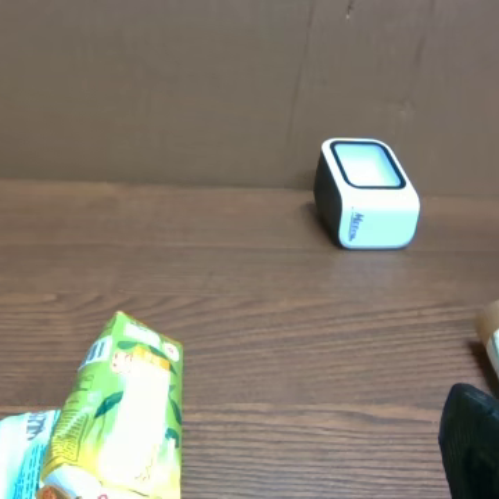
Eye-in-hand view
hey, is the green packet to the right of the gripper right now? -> Nope
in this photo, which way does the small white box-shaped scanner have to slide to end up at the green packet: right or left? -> Left
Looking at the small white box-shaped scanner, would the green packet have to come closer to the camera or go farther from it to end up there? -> Farther
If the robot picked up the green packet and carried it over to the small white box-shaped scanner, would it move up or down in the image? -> Up
